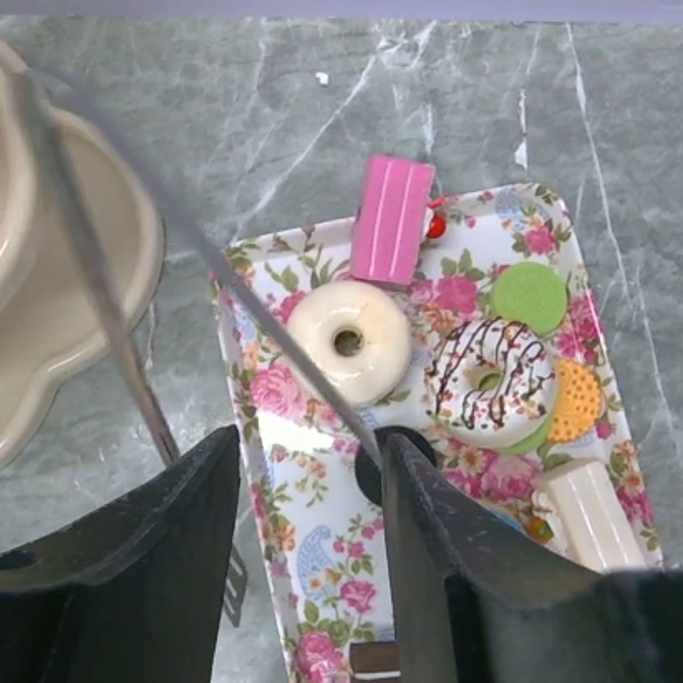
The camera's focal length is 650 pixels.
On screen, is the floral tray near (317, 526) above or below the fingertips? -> Below
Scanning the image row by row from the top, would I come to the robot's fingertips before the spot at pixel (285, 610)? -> Yes
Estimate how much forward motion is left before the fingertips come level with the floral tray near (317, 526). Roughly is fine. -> About 8 centimeters
